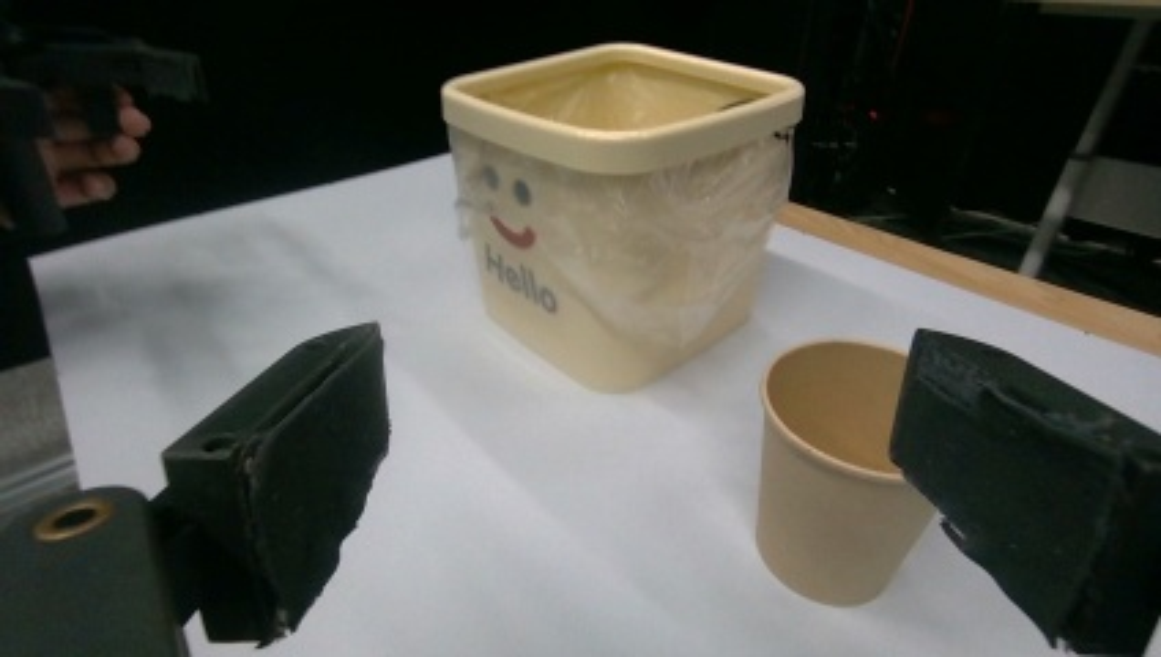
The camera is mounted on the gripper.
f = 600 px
Is the bin at 617,140 to the right of the cup or to the left of it, in the image? Answer: left
Does the bin at 617,140 exceed the width that fits between gripper fingers opened to 80 mm? Answer: Yes.
Taking the cup as the starting point, is the bin at 617,140 up or down in the frame? Answer: up
